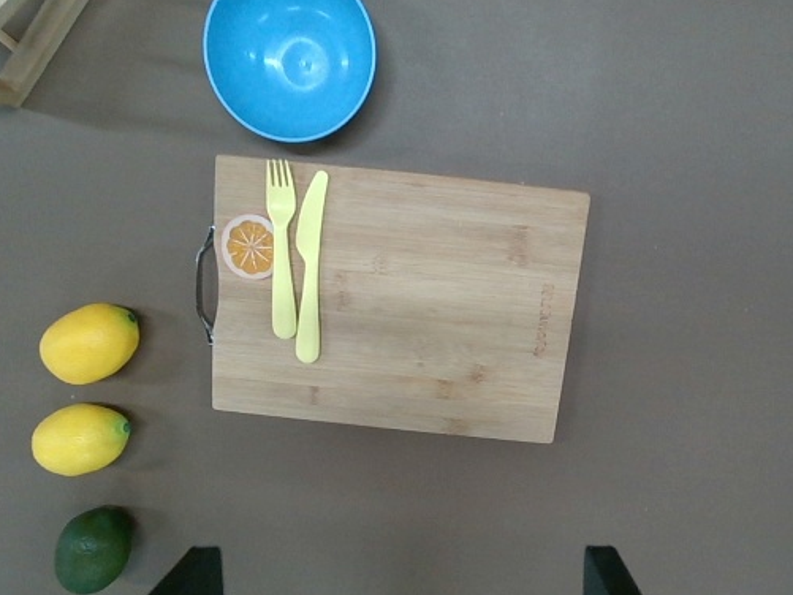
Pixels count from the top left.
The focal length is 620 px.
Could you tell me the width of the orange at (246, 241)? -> Around 1.8 in.
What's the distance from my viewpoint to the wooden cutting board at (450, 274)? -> Around 21.8 in.
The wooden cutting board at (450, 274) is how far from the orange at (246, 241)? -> Around 7.2 in.
